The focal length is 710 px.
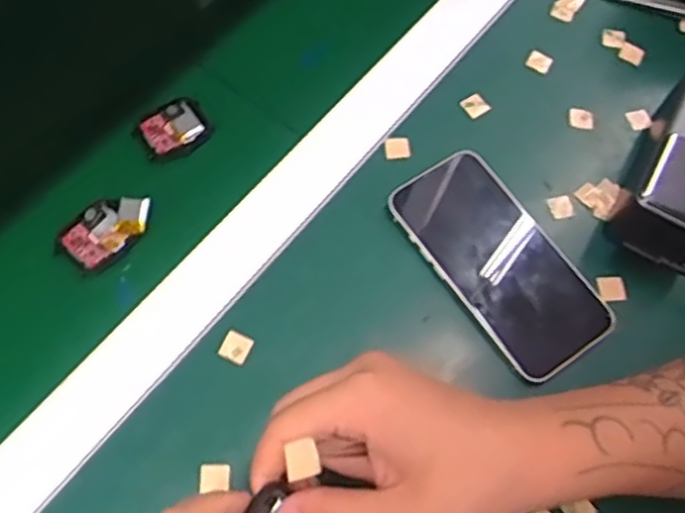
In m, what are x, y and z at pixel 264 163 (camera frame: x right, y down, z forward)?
(-0.051, -0.061, 0.462)

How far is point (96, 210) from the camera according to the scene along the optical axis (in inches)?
17.10

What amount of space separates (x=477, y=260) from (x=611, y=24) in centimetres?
23.2

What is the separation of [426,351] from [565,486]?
12.5cm

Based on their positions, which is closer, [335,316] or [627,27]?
[335,316]

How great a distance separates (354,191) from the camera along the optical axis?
45.3cm

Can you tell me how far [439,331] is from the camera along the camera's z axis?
42.1 cm

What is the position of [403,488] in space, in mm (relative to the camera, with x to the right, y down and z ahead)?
(26, 98, 298)

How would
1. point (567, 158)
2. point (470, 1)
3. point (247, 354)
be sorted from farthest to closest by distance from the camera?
point (470, 1), point (567, 158), point (247, 354)

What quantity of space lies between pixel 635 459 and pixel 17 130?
605 millimetres

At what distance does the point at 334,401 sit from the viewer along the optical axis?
30.6 cm

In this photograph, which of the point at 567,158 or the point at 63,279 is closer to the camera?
the point at 63,279

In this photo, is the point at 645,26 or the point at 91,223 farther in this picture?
the point at 645,26

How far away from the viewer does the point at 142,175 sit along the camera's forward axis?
44.8 centimetres

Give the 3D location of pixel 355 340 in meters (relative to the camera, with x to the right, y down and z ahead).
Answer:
(0.008, 0.050, 0.422)

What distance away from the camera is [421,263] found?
0.44m

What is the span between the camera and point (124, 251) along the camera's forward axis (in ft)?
1.41

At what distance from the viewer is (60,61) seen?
670 millimetres

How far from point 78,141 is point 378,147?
366mm

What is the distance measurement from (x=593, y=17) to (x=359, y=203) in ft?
0.79

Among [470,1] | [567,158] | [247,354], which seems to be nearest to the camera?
[247,354]

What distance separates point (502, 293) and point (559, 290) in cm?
3.6

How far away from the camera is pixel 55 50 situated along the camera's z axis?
0.66 meters
